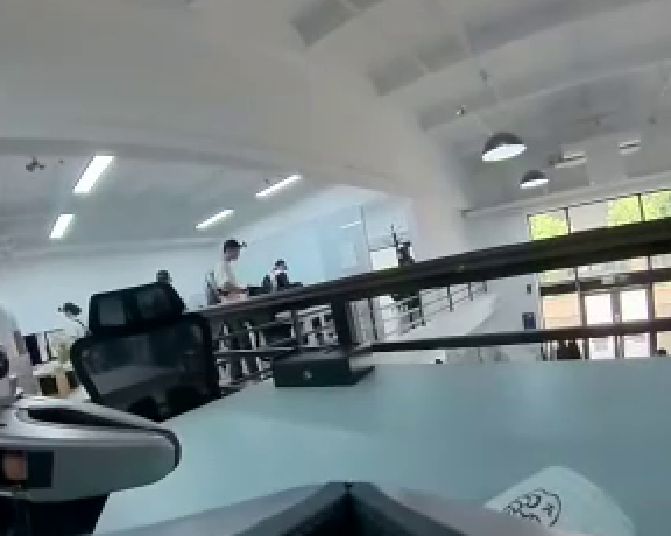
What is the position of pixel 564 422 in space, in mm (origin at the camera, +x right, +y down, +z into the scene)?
(338, 221, 430)

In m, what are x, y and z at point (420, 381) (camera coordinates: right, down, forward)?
(0.197, 0.260, 0.773)

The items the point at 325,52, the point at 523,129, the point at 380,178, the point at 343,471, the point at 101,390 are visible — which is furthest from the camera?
the point at 523,129

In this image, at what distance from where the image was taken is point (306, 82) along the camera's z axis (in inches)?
159.57

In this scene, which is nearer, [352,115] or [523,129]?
[352,115]

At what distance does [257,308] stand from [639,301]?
23.273 feet

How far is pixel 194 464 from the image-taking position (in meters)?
0.517

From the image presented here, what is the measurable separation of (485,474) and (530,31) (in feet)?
16.673

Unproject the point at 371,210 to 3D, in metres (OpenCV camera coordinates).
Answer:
(0.598, -0.956, 5.859)

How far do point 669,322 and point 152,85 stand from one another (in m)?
3.448

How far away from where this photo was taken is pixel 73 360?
1028 millimetres

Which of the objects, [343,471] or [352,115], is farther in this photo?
[352,115]

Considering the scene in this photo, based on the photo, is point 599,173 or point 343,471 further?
point 599,173

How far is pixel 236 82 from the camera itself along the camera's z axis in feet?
10.788

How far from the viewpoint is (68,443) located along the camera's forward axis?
0.129 metres

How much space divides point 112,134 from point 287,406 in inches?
101.59

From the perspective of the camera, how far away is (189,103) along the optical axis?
2869mm

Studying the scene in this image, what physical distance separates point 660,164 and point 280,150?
662.6 cm

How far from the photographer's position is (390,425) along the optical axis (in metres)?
0.564

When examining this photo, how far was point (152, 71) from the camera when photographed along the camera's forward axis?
263.5cm

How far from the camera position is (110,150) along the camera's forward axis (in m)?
2.407

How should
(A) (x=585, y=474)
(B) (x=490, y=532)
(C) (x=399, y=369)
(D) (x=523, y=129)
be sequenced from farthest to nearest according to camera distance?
(D) (x=523, y=129), (C) (x=399, y=369), (A) (x=585, y=474), (B) (x=490, y=532)

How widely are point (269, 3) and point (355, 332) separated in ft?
11.467
